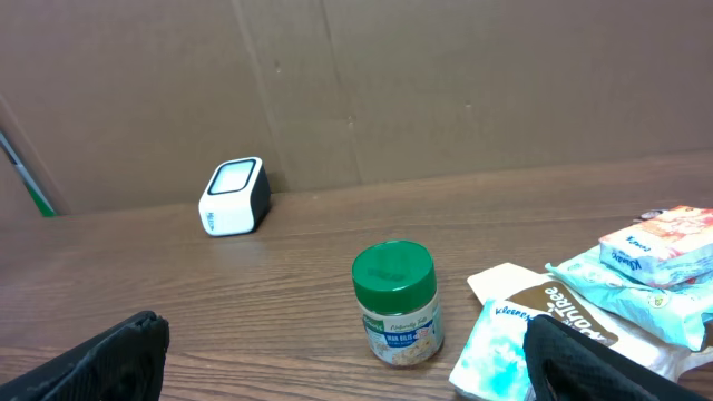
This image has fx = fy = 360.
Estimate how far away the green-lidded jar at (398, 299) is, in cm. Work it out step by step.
Physical size ≈ 9.9 cm
Endpoints: (387, 242), (411, 364)
Size in the image = √((411 − 387)² + (364 − 242)²) = 124 px
Depth = focal length × physical size / size in the image = 360 × 9.9 / 124 = 28.7 cm
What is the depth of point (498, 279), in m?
0.329
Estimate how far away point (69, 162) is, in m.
0.825
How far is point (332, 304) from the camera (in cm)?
38.5
